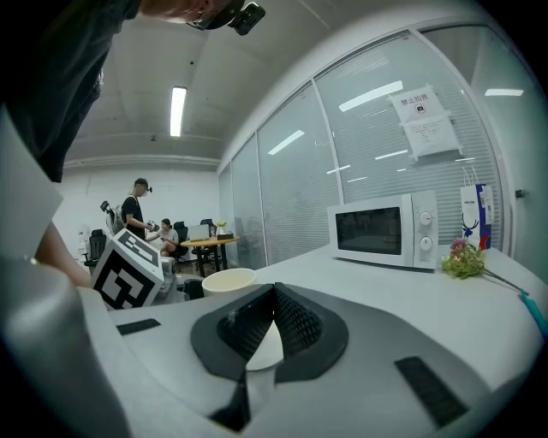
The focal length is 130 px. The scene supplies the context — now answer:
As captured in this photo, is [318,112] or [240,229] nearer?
[318,112]

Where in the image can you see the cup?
[227,281]

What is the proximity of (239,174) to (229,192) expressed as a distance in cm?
63.1

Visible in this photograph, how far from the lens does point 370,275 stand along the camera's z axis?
344mm

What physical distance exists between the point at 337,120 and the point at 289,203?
0.853 m

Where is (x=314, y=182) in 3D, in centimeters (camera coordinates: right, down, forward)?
(33.8, -32.1, 104.4)

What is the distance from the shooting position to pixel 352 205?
0.471 metres

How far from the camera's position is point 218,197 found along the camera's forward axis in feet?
11.108

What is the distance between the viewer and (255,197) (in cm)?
182.4

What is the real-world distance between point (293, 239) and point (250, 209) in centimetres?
95.2

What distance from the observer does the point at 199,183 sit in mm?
3136

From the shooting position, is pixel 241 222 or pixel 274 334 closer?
pixel 274 334

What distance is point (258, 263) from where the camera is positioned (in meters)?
1.928

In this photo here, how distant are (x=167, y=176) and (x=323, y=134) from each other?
359.6 centimetres

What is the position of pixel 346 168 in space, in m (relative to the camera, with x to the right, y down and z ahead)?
(0.510, -0.375, 0.816)

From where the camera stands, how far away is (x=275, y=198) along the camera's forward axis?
57.85 inches

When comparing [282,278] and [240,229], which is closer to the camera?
[282,278]

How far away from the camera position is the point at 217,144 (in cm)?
317.4
